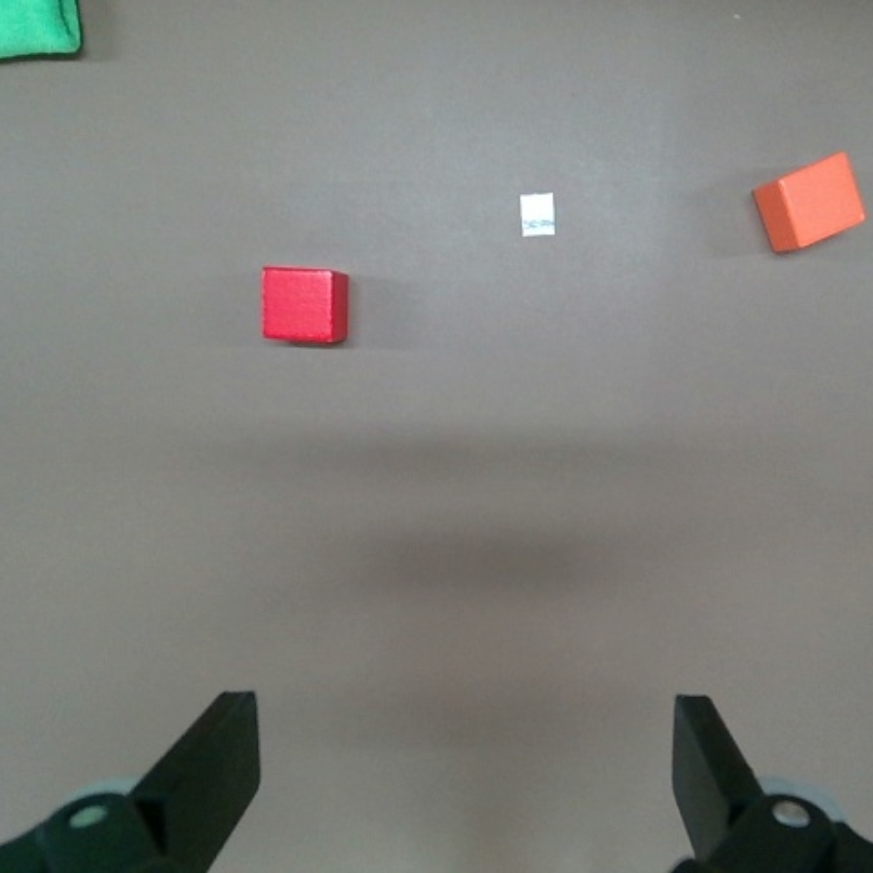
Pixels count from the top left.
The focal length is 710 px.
[request] If I want the fingers aimed exactly at the small white tag seen at <537, 213>, how do I shift them without going forward? Answer in a sentence.
[reply] The alignment correction needed for the small white tag seen at <537, 213> in the gripper's own frame is 1.1 inches to the right and 7.9 inches up.
[request] Let me know the depth of the small white tag seen at <537, 213>. Answer in a sentence.
[reply] From the lens, the small white tag seen at <537, 213> is about 20.5 inches away.
